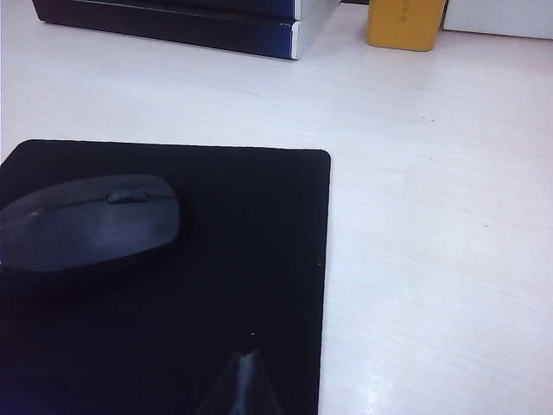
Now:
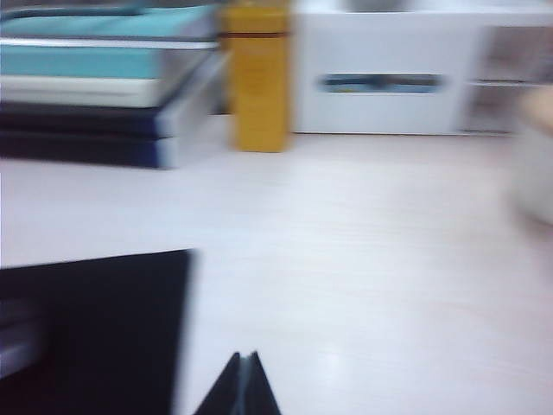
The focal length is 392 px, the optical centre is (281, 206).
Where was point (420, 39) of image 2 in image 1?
out of view
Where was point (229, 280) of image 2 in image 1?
[366, 189]
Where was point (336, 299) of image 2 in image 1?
[499, 229]
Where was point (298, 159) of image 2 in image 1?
[446, 61]
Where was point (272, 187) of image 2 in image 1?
[414, 91]
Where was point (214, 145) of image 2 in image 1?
[343, 38]
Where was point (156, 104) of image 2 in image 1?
out of view
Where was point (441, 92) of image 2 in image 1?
out of view
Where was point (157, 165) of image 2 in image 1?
[281, 54]
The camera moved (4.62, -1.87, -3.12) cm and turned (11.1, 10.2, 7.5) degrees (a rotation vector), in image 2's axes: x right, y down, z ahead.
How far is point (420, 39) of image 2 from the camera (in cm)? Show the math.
Same point in image 1: out of view, so can't triangulate
Depth ~ 36.2 cm
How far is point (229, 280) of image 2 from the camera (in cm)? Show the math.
Same point in image 1: (366, 189)
Lens distortion: small
Without the rotation = (366, 189) rotated by (-11.1, -10.2, -7.5) degrees = (297, 259)
Disparity in x = 297 - 229 = 68 px
Pixels from centre = 297 - 281 = 16 px
Depth = (focal length * move right - pixels from centre * move ahead) / disparity = (392 * 4.62 - 16 * (-3.12)) / 68 = (1811.04 - (-49.92)) / 68 = 1860.96 / 68 = 27.4 cm
